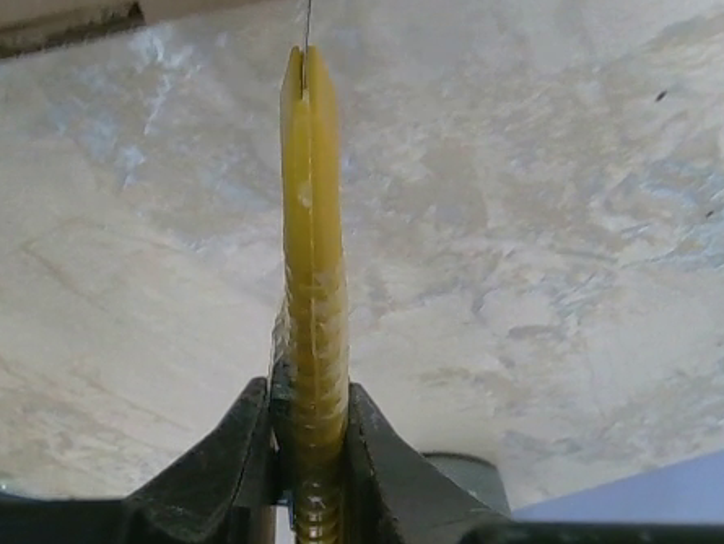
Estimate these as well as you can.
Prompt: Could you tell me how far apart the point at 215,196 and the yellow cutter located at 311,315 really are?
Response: Estimated: 83 mm.

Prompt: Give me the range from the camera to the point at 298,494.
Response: 112 mm, roughly.

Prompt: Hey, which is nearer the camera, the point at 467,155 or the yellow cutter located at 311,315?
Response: Going with the yellow cutter located at 311,315.

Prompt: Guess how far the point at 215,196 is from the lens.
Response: Roughly 178 mm from the viewpoint.

